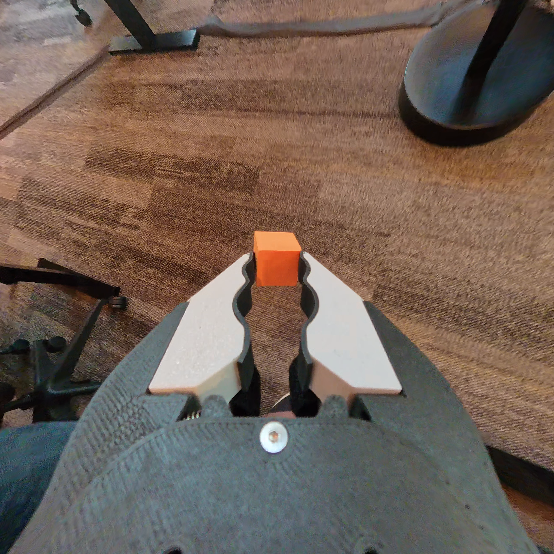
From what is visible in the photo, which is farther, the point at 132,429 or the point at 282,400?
the point at 282,400

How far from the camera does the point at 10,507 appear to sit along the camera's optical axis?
0.655ft

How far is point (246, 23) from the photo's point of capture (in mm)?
998

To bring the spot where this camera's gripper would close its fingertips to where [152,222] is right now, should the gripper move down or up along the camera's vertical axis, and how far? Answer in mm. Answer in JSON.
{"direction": "up", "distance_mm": 225}

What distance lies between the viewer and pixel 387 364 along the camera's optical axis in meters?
0.069

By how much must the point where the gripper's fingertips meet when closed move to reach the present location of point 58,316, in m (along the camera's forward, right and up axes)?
(0.979, -1.066, -0.209)

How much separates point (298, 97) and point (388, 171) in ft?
1.501

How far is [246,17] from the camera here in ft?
3.287

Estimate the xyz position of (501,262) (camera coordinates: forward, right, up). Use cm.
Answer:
(62.8, 60.7, 3.9)

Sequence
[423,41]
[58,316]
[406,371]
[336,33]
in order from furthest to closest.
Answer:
1. [58,316]
2. [336,33]
3. [423,41]
4. [406,371]

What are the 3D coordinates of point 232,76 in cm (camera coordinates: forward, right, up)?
(98.7, -18.8, 85.1)

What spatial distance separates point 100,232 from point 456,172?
1447 millimetres

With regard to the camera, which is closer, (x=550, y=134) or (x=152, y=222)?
(x=550, y=134)

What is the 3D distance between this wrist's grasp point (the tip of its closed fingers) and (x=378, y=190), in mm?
731

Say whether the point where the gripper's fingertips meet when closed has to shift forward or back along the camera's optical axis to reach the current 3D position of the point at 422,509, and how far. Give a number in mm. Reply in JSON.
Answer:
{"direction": "back", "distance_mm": 112}

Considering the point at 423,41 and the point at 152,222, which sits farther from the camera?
the point at 152,222

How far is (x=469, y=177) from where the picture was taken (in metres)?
0.676

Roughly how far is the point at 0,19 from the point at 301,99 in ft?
8.560

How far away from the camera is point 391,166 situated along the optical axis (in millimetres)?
746

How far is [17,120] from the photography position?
1.471m

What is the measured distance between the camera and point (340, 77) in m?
0.836

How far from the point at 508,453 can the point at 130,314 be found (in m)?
1.285

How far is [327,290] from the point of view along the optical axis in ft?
0.327

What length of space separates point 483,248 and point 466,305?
0.552 feet

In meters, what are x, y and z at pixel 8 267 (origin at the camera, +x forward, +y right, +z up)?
(0.858, -0.991, 0.034)

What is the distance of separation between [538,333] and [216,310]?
0.857 metres

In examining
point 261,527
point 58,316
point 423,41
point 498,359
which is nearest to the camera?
point 261,527
